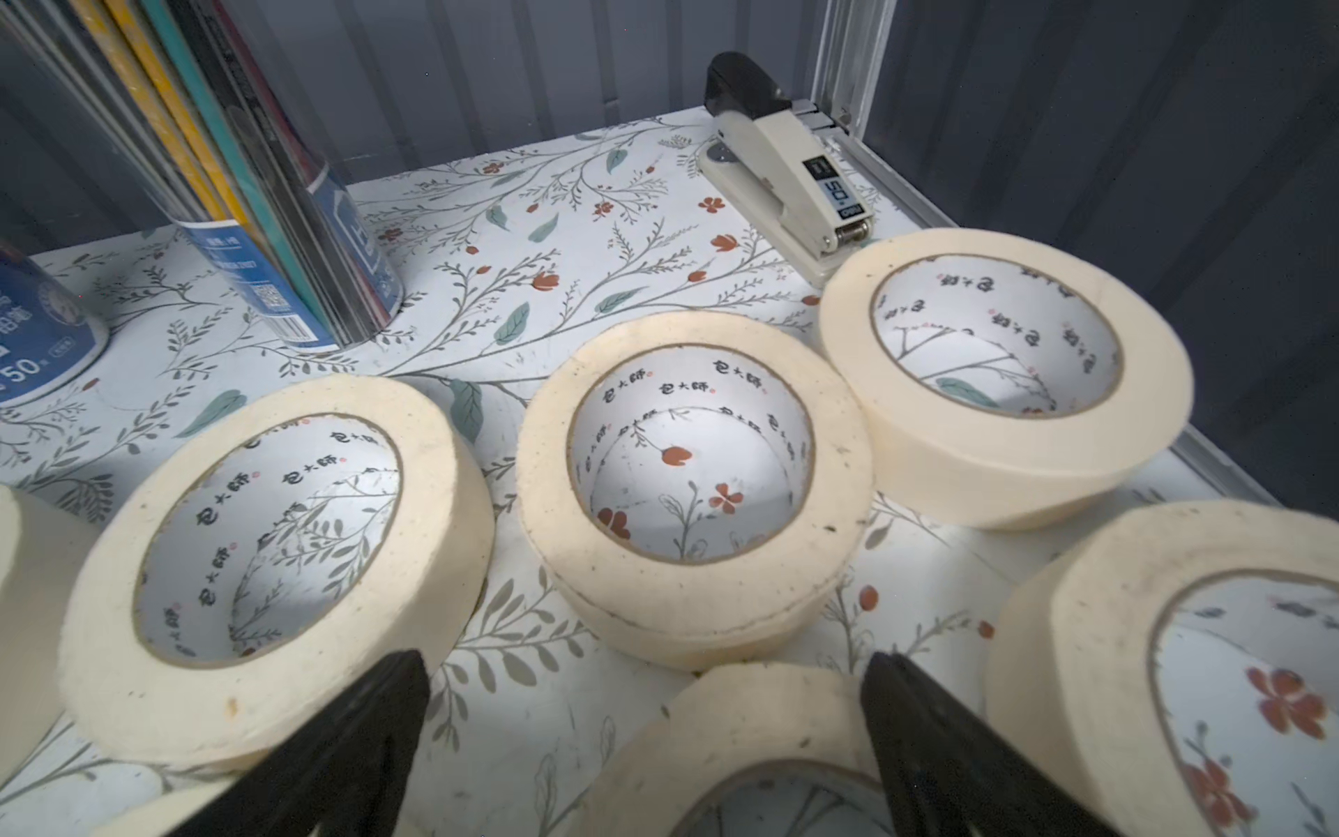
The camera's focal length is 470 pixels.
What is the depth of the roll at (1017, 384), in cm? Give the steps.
Real span ≈ 12.3 cm
Edges: (955, 228), (1069, 513)
Span in the image = √((1069 - 955)² + (513 - 228)²) = 307 px
Depth = focal length × real span / span in the image = 470 × 12.3 / 307 = 18.8 cm
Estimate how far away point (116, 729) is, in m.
0.121
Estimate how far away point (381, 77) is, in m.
0.356
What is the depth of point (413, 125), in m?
0.379
